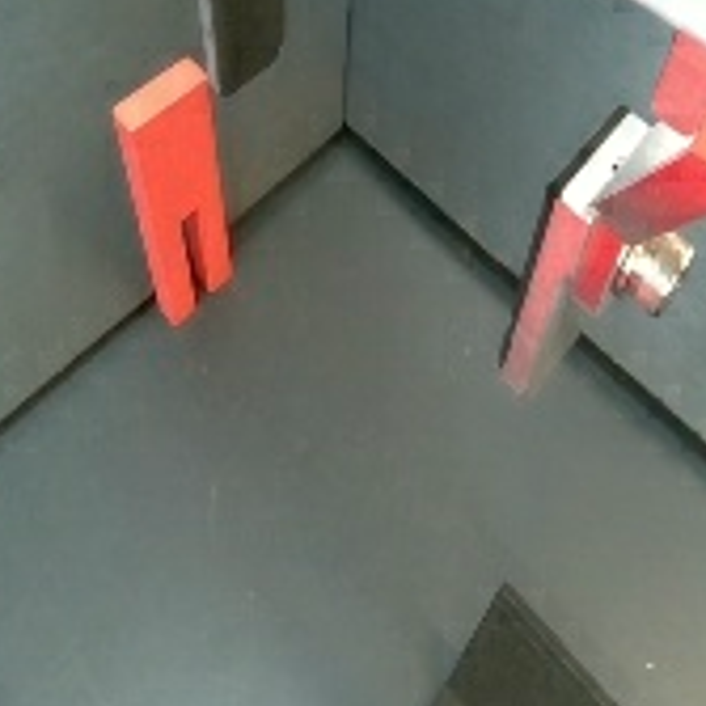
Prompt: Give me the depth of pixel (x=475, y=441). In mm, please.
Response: 324 mm

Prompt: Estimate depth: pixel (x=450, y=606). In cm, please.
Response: 28.8 cm

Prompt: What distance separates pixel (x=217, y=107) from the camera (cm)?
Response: 36.2 cm

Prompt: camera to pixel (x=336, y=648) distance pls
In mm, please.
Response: 279 mm

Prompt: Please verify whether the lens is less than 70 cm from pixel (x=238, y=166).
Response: yes

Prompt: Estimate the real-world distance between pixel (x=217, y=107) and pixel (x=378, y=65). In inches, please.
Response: 4.0 in

